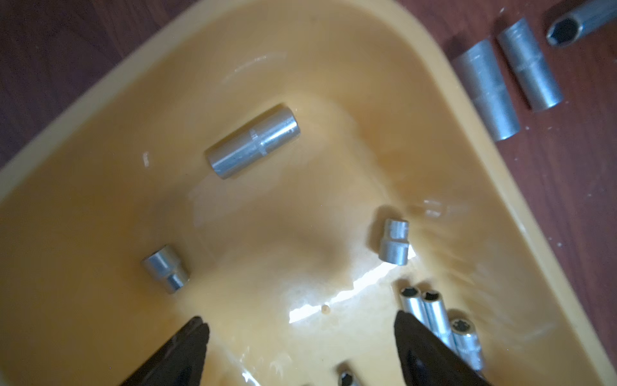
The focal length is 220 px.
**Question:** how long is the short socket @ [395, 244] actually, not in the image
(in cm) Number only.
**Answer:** 2.3

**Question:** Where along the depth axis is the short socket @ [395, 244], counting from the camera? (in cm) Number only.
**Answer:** 11.9

